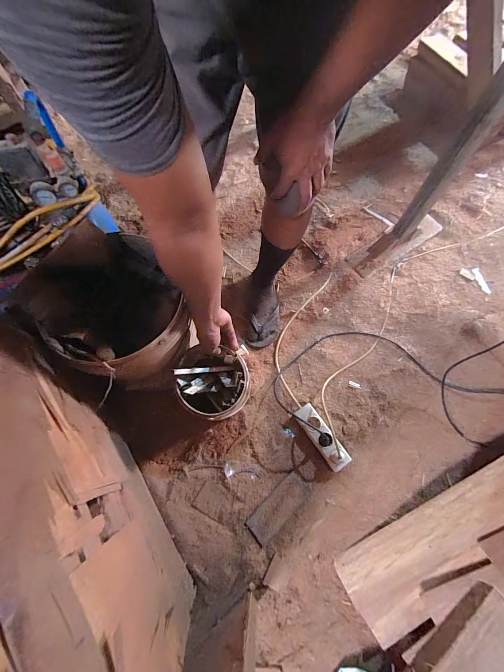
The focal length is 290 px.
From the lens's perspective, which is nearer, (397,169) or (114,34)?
(114,34)

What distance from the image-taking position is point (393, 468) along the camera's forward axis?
796mm

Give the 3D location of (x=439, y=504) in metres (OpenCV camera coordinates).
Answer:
(0.463, 0.415, 0.706)

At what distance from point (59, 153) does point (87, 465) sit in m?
0.703

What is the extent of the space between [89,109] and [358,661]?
3.609 feet

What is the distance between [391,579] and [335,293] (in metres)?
0.789

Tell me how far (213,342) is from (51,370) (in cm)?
31.9

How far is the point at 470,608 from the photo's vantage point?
145 millimetres

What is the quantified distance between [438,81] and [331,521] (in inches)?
69.34

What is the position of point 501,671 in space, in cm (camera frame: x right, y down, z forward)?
(11.7, 15.8, 13.5)

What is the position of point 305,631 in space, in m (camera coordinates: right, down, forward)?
(0.124, 0.692, 0.668)

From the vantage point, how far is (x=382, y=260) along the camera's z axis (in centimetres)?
102.6

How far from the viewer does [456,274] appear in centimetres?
102.7

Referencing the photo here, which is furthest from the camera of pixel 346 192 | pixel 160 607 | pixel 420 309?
pixel 346 192

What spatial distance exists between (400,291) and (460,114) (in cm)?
86.9

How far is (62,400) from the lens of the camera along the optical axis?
0.501 metres

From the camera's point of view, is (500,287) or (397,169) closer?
(500,287)

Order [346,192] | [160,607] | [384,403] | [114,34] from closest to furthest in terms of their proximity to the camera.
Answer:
[114,34], [160,607], [384,403], [346,192]

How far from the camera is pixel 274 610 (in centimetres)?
66.4

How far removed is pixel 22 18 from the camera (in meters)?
0.165

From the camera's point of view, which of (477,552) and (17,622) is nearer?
(17,622)

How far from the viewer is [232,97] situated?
49.8 cm

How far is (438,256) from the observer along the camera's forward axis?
1065 mm
